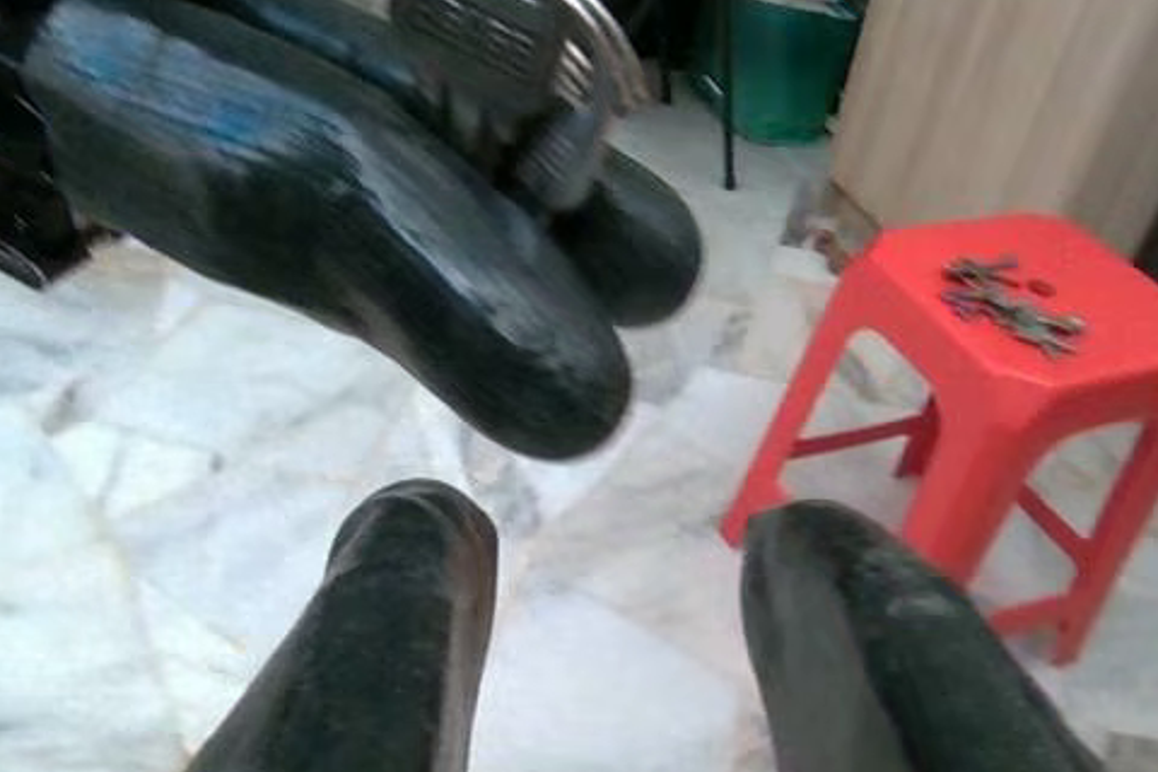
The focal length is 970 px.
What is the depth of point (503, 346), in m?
0.105
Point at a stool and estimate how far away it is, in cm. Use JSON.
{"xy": [1142, 367], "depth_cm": 84.6}
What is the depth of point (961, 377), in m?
0.839
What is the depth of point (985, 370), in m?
0.817
